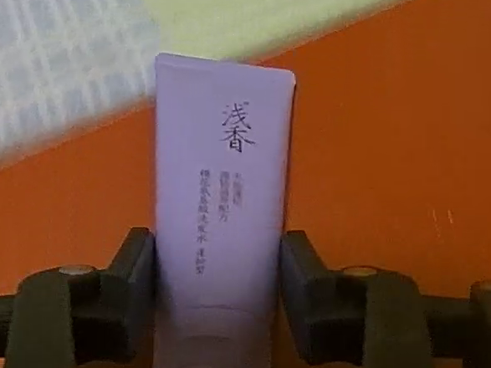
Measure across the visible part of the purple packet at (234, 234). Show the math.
Actual size: about 2.8 cm
Edge pixels: (156, 233), (279, 236)
Size in the image = sqrt((279 - 156)^2 + (236 - 233)^2) = 123 px
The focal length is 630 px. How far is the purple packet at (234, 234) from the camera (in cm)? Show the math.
Distance = focal length * actual size / size in the image = 630 * 2.8 / 123 = 14.3 cm
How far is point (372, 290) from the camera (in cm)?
9.8
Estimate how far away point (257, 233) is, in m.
0.139
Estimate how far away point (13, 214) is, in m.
0.174
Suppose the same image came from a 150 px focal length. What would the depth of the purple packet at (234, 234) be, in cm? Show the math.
Distance = focal length * actual size / size in the image = 150 * 2.8 / 123 = 3.4 cm
